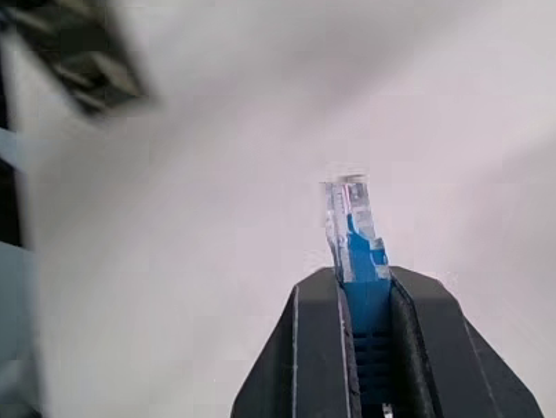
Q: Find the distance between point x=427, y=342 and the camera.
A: 2.7 inches
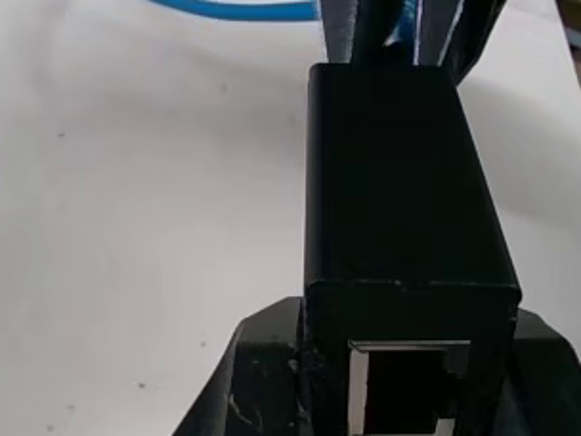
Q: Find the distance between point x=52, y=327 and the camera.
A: 8.0 inches
